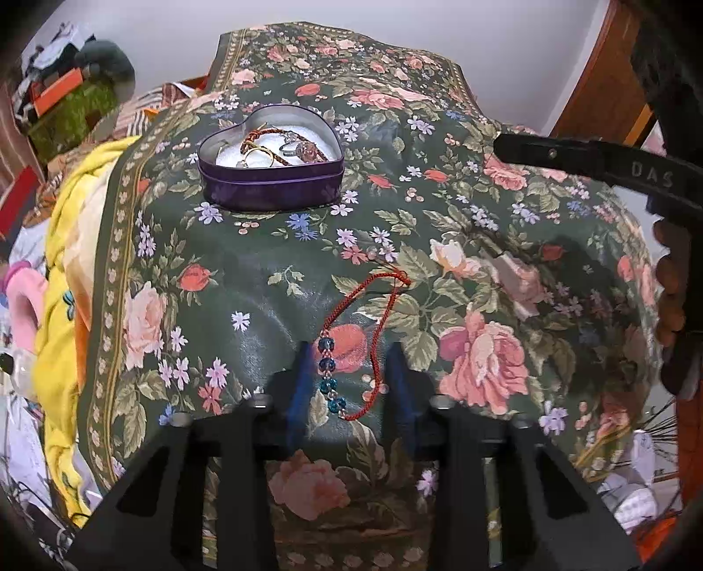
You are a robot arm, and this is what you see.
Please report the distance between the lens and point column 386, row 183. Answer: Roughly 7.8 inches
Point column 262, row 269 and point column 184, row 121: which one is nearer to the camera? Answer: Point column 262, row 269
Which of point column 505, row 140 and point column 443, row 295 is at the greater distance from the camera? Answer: Point column 443, row 295
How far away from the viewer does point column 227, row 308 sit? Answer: Roughly 4.9 inches
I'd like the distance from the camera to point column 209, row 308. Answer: Roughly 4.9 inches
